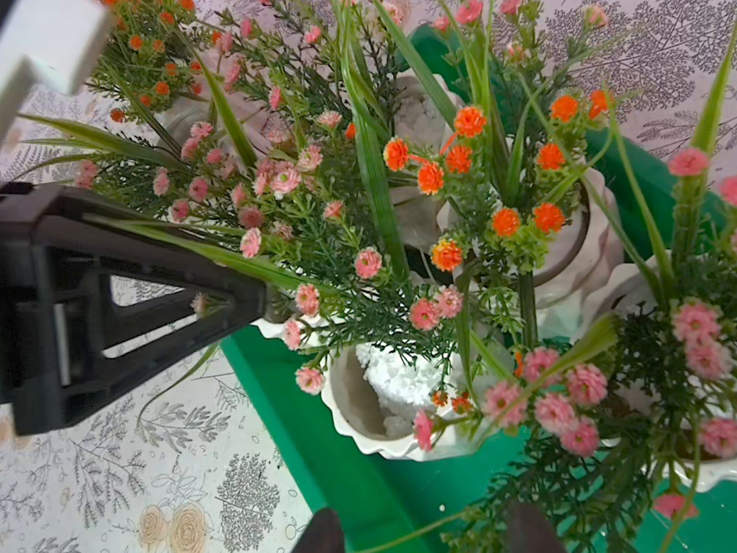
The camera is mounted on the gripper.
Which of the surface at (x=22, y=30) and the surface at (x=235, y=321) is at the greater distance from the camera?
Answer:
The surface at (x=235, y=321).
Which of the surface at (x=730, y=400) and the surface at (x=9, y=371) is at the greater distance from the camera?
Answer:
The surface at (x=9, y=371).
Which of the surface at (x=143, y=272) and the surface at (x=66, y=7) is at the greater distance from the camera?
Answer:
The surface at (x=143, y=272).
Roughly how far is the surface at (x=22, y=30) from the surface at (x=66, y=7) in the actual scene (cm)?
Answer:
1.3 centimetres.
